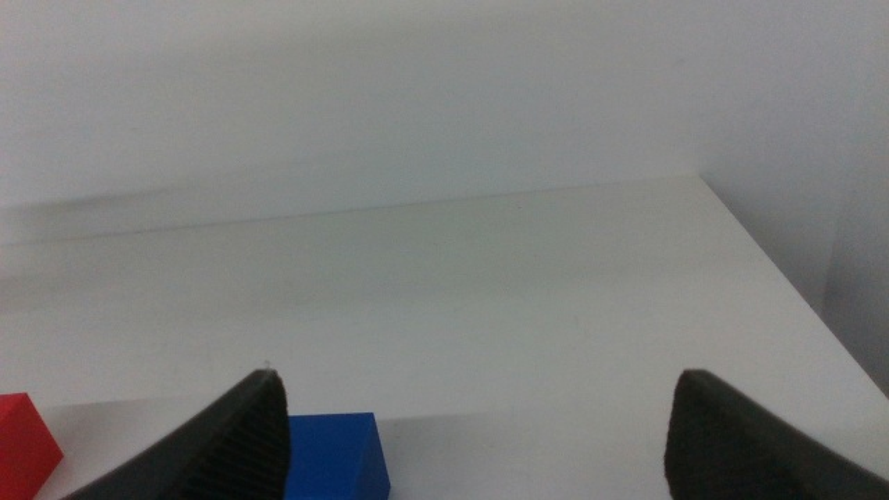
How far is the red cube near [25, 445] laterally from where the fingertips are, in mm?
240 mm left
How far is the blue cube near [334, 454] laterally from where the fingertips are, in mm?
55 mm left
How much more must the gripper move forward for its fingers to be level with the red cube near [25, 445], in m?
~0.189 m
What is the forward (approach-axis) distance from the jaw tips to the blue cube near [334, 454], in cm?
~13.3 cm
